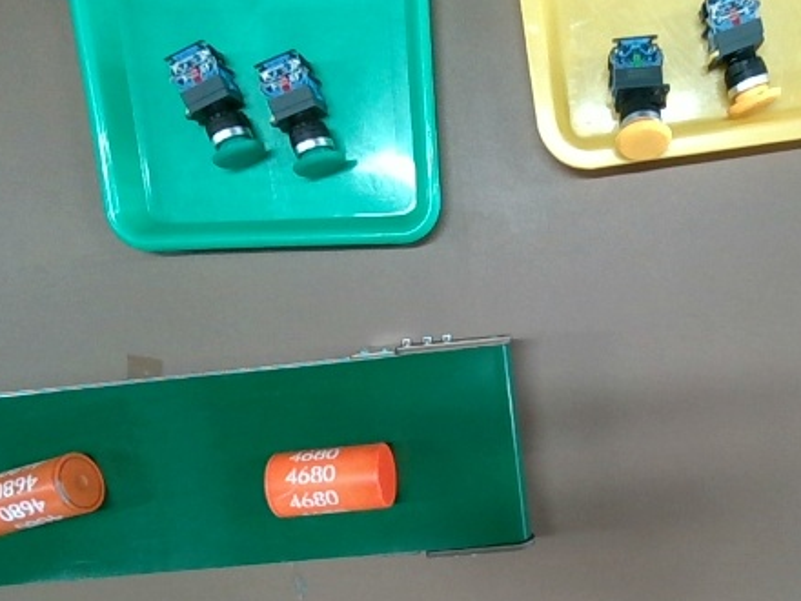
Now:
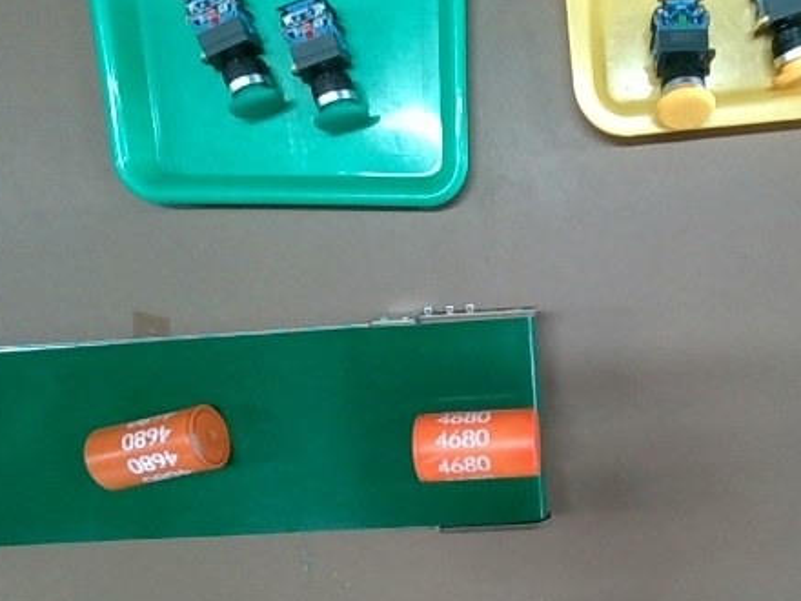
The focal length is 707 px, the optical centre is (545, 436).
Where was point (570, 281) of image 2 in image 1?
[545, 308]
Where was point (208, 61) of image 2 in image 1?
[192, 116]
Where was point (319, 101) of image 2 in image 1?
[297, 148]
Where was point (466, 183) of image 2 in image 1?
[440, 219]
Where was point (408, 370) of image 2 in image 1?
[389, 400]
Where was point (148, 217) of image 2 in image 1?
[139, 265]
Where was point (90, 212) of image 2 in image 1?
[84, 262]
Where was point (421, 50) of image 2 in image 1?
[393, 97]
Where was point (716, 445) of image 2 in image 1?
[695, 461]
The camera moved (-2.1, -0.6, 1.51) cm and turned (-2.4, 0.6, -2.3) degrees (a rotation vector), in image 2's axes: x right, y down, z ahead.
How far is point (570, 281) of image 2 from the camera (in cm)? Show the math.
Match in image 1: (545, 308)
Lens distortion: small
With the camera's turn undone = (545, 308) rotated by (2.4, -0.6, 2.3) degrees = (543, 277)
Shift in x = 543 - 570 = -27 px
Pixels from centre = 543 - 545 = -2 px
Depth = (focal length * move right - pixels from centre * move ahead) / shift = (707 * (-2.1) - (-2) * 1.51) / (-27) = (-1484.7 - (-3.02)) / (-27) = -1481.68 / (-27) = 54.9 cm
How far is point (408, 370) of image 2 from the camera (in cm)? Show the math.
Match in image 1: (389, 400)
Lens distortion: small
With the camera's turn undone = (389, 400) rotated by (2.4, -0.6, 2.3) degrees = (383, 364)
Shift in x = 383 - 408 = -25 px
Pixels from centre = 383 - 545 = -162 px
Depth = (focal length * move right - pixels from centre * move ahead) / shift = (707 * (-2.1) - (-162) * 1.51) / (-25) = (-1484.7 - (-244.62)) / (-25) = -1240.08 / (-25) = 49.6 cm
